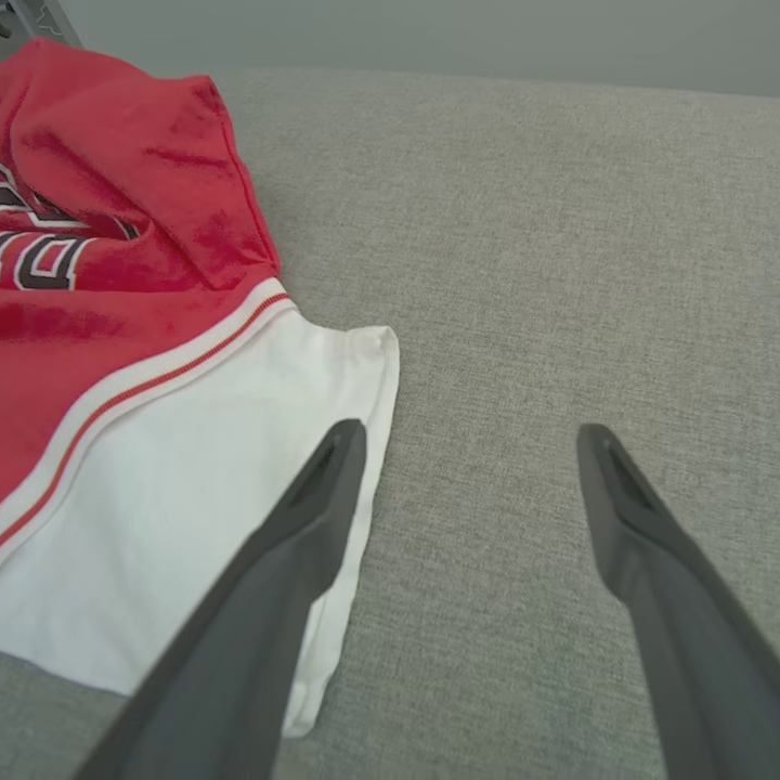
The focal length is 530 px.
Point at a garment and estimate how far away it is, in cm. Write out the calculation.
Pixel: (59, 388)
Edges: (0, 649), (141, 72)
Apparent size = √((141 − 0)² + (649 − 72)²) = 594 px
Physical size ≈ 22.0 cm
Depth = focal length × physical size / apparent size = 530 × 22.0 / 594 = 19.6 cm
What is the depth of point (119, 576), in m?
0.160
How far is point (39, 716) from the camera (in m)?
0.151
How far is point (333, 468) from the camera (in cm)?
9.1
